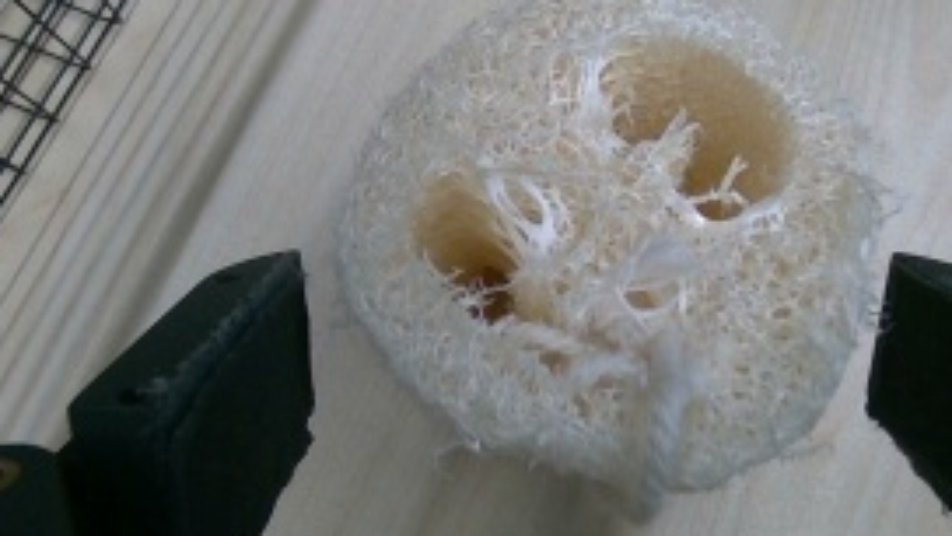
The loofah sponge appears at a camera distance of 8 centimetres.
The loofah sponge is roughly 6 centimetres across.
